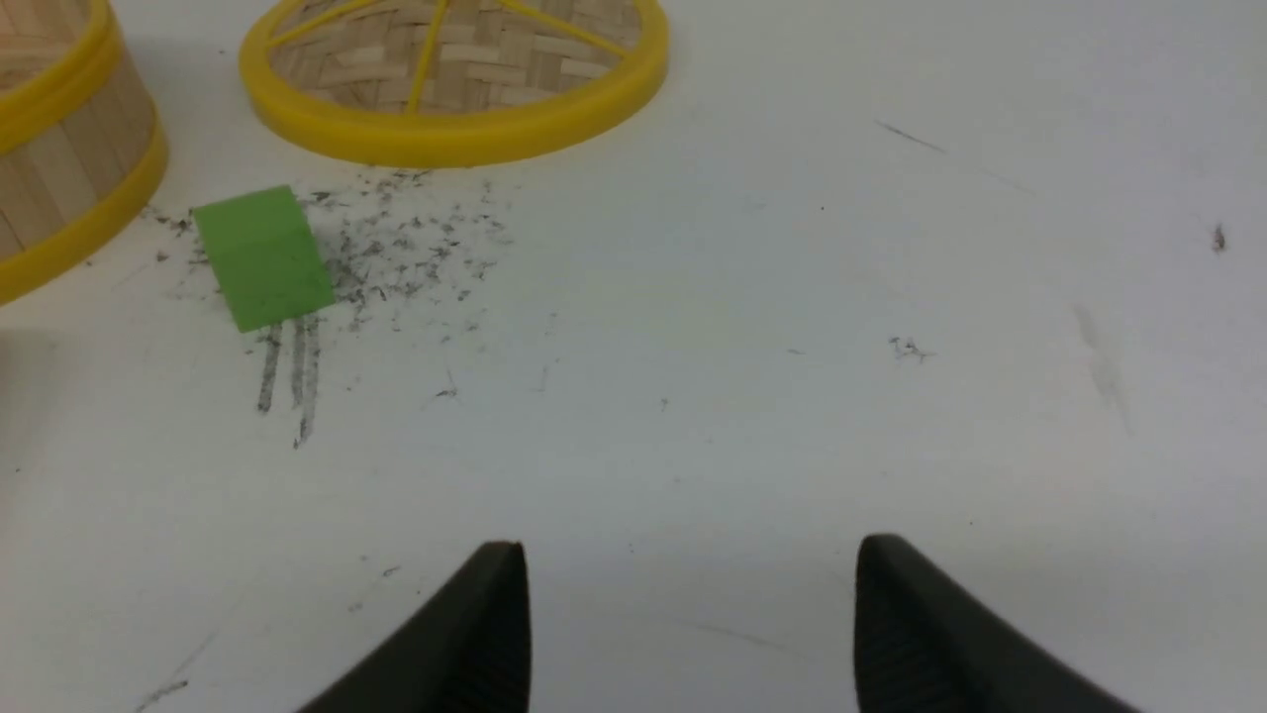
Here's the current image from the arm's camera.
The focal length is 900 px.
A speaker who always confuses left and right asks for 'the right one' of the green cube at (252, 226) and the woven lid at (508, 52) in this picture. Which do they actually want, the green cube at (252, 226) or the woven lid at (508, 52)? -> the green cube
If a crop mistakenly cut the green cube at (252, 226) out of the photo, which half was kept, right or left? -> right
